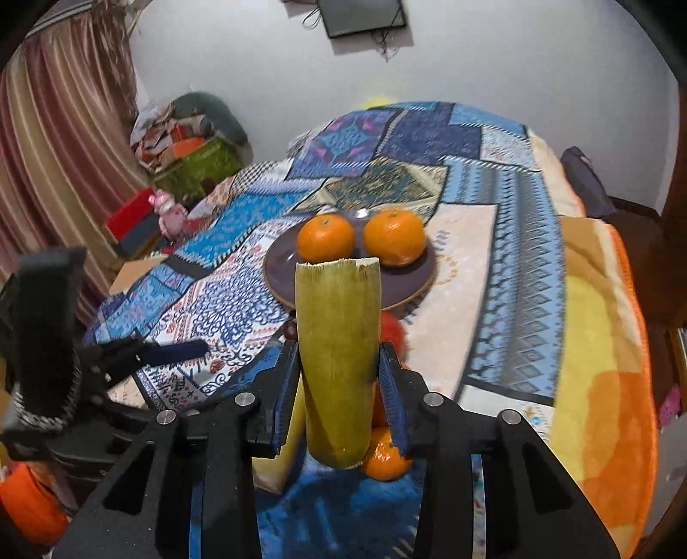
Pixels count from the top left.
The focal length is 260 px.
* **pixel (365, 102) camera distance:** 116.9 cm
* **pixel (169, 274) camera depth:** 38.4 cm
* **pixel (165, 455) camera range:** 4.9 cm
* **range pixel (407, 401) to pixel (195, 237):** 49.0 cm
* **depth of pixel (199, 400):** 18.8 cm
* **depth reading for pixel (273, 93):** 122.7 cm
